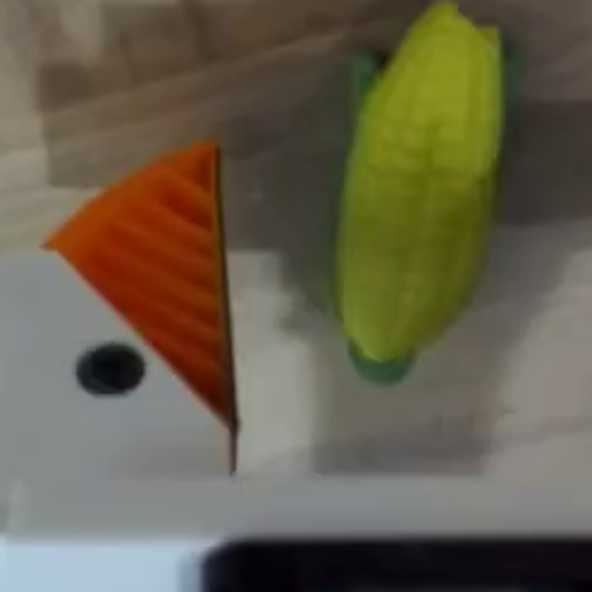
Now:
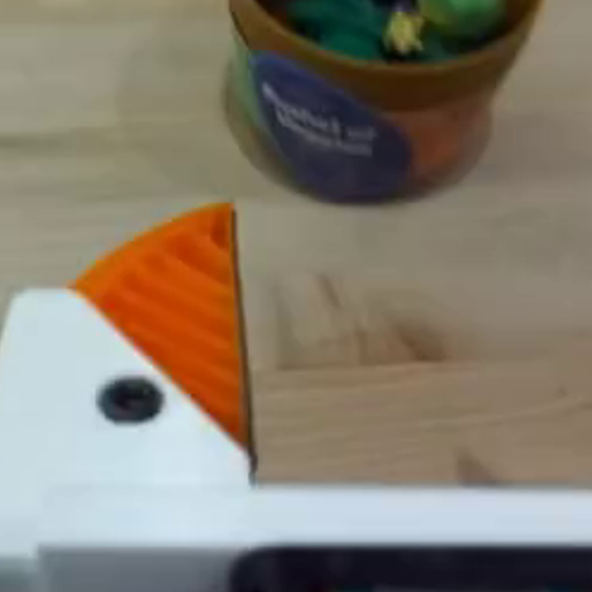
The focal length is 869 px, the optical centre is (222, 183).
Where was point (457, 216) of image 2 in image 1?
[554, 396]
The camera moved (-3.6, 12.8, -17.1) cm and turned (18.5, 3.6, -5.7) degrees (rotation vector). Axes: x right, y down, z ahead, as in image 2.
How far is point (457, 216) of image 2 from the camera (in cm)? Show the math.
Same point in image 1: (554, 396)
Lens distortion: small
Corrected for the turn = (554, 396) rotated by (-18.5, -3.6, 5.7) degrees = (497, 758)
Shift in y = 758 - 216 = 542 px
Pixels from centre = 758 - 183 = 575 px
Depth = (focal length * move down - pixels from centre * move ahead) / shift = (869 * 12.8 - 575 * (-17.1)) / 542 = (11123.2 - (-9832.5)) / 542 = 20955.7 / 542 = 38.7 cm
